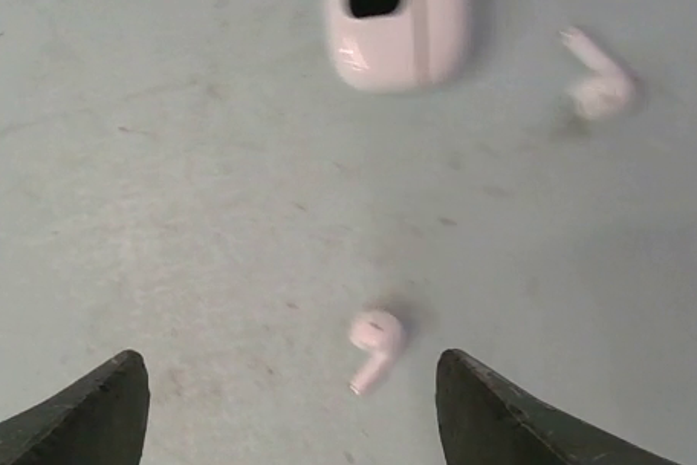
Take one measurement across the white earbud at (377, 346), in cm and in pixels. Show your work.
Real size: about 2.5 cm
Endpoints: (377, 311), (377, 380)
Size in pixels = 380 - 311 = 69 px
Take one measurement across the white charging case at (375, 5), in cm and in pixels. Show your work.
Real size: about 4.4 cm
Endpoints: (326, 7), (466, 2)
Size in pixels = sqrt((466 - 326)^2 + (7 - 2)^2) = 140 px
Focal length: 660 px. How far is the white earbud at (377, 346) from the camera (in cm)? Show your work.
Distance = focal length * real size / size in pixels = 660 * 2.5 / 69 = 23.9 cm
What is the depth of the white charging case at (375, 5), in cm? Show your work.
Distance = focal length * real size / size in pixels = 660 * 4.4 / 140 = 20.7 cm
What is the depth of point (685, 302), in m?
0.220
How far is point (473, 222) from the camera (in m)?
0.228
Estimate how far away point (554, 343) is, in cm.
22.8
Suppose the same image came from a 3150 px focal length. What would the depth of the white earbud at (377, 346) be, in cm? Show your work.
Distance = focal length * real size / size in pixels = 3150 * 2.5 / 69 = 114.1 cm
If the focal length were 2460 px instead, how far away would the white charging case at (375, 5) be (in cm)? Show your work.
Distance = focal length * real size / size in pixels = 2460 * 4.4 / 140 = 77.3 cm
